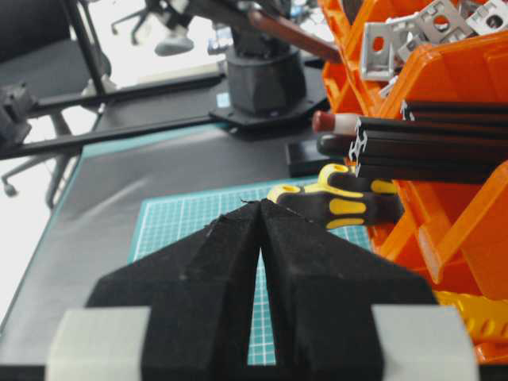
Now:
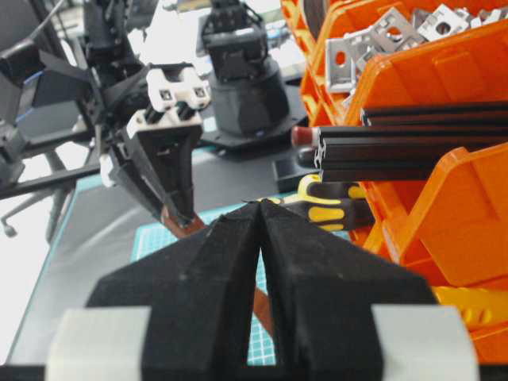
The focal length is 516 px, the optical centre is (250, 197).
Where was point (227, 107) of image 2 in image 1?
[242, 84]
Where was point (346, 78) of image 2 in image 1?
[383, 66]
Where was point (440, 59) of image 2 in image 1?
[494, 55]
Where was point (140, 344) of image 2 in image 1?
on the gripper
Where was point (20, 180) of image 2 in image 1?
[25, 141]
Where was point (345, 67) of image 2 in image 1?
[383, 54]
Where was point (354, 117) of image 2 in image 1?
[393, 109]
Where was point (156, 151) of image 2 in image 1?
moved
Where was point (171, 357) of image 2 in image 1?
on the gripper
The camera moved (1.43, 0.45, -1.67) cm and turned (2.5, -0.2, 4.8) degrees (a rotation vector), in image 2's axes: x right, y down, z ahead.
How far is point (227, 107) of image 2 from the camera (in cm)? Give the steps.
Match in image 1: (242, 84)
Lens distortion: small
With the camera's turn undone = (242, 84) rotated by (-2.5, 0.2, -4.8) degrees = (235, 108)
Disparity in x = 235 - 227 = 8 px, too small to triangulate
Depth ~ 75.2 cm
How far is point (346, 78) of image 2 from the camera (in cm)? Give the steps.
Match in image 1: (383, 66)
Lens distortion: small
With the camera's turn undone = (383, 66) rotated by (-2.5, 0.2, -4.8) degrees = (373, 79)
Disparity in x = 373 - 346 = 27 px
Pixels from centre = 373 - 250 = 123 px
Depth = (focal length * move right - pixels from centre * move ahead) / disparity = (516 * 1.43 - 123 * (-1.67)) / 27 = (737.88 - (-205.41)) / 27 = 943.29 / 27 = 34.9 cm
